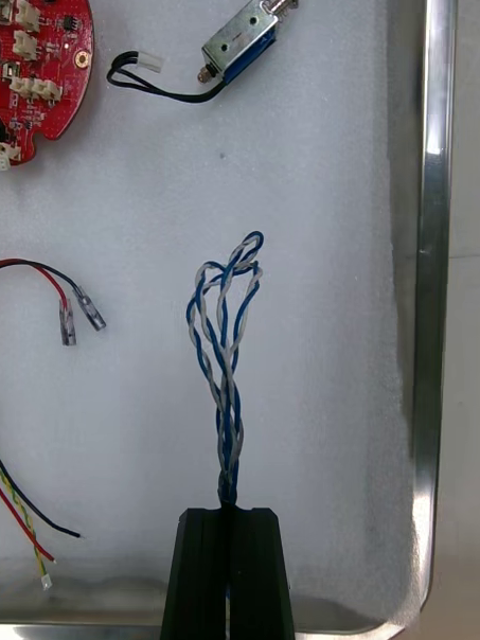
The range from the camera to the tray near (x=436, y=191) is 17.1 centimetres.
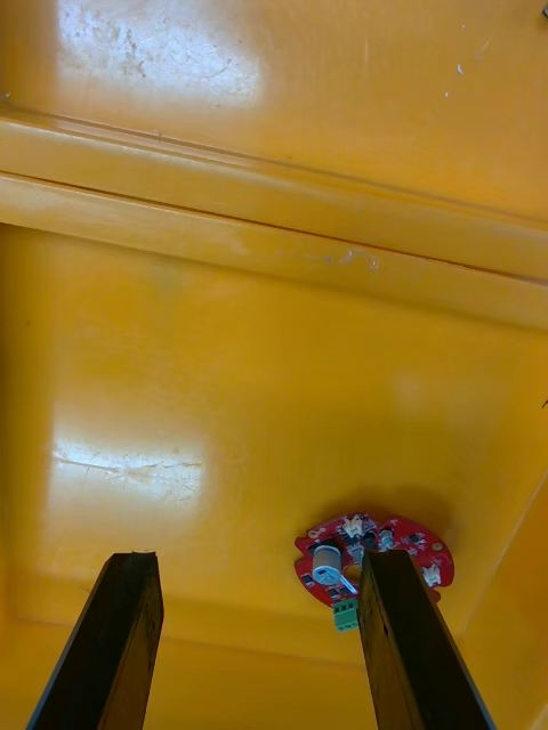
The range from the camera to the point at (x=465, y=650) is 29.3 centimetres.
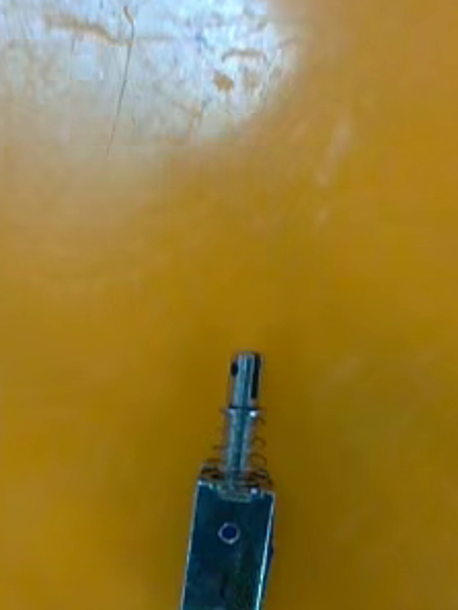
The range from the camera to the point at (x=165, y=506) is 14.9 centimetres.
